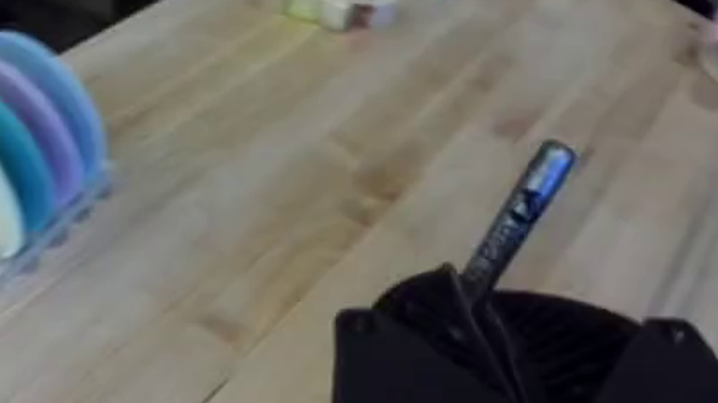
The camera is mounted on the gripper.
1. Find the depth of the spot at (276, 103). Use inches.
22.4 inches
2. At what distance from the camera does the spot at (587, 363) appear (inches)?
5.4 inches
3. Let me know whether the spot at (640, 238) is farther from the camera than 10 inches. True or false?
true
4. From where this photo was taken, how far away is the spot at (647, 183) (inches)?
23.8 inches
5. please estimate depth for the spot at (686, 171)
Use inches.
24.5 inches
6. How far is it from the spot at (587, 363) over to the spot at (686, 171) (inches)?
21.8 inches
7. Camera-to-spot at (105, 387) range (inches)?
15.8 inches
